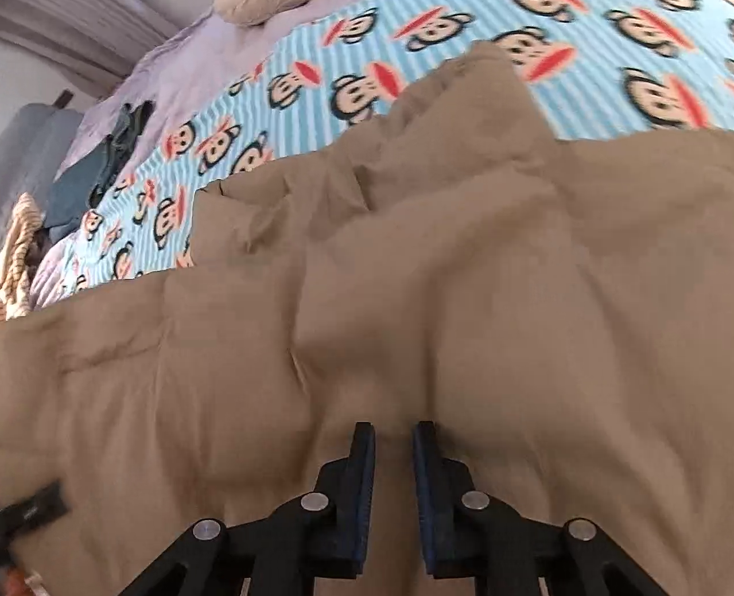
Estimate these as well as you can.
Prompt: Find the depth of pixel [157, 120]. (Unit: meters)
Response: Roughly 0.590 meters from the viewpoint.

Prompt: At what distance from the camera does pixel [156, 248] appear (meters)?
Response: It's about 0.392 meters away.

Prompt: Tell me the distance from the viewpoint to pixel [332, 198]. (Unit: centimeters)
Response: About 18.2 centimeters from the camera.

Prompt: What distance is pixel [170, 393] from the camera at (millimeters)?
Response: 140 millimeters or so.

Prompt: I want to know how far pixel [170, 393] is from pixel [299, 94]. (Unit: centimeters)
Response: About 31.2 centimeters.

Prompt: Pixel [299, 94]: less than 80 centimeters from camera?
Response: Yes.

